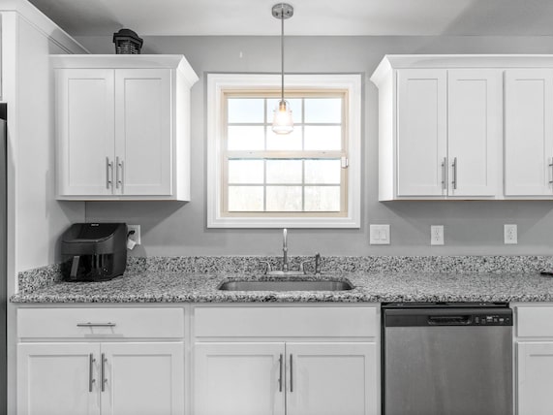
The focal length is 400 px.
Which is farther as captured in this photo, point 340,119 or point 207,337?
point 340,119

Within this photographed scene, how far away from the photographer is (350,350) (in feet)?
6.25

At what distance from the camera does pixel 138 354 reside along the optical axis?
1.91 m

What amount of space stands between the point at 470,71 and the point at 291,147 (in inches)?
45.3

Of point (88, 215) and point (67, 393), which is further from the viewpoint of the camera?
point (88, 215)

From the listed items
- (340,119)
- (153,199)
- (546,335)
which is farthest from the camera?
(340,119)

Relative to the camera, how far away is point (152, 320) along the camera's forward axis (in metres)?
1.92

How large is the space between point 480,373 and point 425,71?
1.60 metres

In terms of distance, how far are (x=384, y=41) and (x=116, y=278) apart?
2244 mm

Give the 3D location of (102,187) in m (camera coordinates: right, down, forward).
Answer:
(-0.97, -0.11, 2.26)

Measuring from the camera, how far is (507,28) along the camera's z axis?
8.19 feet

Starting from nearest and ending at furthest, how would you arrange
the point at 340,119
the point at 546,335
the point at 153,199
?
the point at 546,335 < the point at 153,199 < the point at 340,119

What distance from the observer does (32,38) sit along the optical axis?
207 cm

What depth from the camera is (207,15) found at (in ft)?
7.76

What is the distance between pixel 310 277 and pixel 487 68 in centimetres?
158

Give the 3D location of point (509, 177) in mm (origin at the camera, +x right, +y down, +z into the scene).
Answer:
(1311, -166, 2212)

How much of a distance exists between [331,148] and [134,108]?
126cm

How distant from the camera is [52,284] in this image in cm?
219

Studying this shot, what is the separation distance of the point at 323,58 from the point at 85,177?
5.37 feet

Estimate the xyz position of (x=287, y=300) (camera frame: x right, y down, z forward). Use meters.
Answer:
(0.05, 0.44, 1.90)

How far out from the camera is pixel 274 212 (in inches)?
106

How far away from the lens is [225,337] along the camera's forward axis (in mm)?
1918

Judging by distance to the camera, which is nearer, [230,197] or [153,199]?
[153,199]
